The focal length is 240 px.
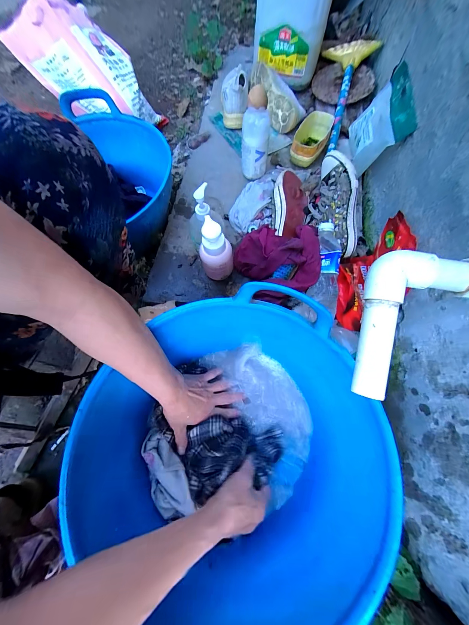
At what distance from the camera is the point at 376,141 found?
539mm

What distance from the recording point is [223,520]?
0.957 feet

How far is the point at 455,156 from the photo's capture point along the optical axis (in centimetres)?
35.0

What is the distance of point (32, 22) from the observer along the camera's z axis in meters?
0.604

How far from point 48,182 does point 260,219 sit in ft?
1.466

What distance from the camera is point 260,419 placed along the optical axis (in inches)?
17.30

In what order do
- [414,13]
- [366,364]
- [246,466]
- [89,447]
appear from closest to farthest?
[366,364]
[89,447]
[246,466]
[414,13]

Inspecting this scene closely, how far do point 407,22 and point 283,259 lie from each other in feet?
2.359

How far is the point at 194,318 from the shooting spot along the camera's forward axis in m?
0.370

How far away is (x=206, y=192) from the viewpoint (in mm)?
654

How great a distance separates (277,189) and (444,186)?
32.0 cm

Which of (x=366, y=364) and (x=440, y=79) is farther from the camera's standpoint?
(x=440, y=79)

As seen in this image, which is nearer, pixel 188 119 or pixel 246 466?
pixel 246 466

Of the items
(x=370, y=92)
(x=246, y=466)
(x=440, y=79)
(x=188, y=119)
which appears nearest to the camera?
(x=246, y=466)

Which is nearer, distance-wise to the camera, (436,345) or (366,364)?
(366,364)

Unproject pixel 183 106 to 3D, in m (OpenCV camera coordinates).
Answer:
(-0.187, -0.750, 0.832)

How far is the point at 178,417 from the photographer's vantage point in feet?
1.202

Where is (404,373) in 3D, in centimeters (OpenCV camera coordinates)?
(28.7, 10.3, 40.0)

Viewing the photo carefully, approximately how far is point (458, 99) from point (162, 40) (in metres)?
1.354

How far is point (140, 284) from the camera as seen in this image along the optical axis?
0.397m

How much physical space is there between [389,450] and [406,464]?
12.4 centimetres

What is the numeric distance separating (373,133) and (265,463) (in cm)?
74.5

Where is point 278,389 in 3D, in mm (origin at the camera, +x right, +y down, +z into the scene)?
(84, 144, 450)
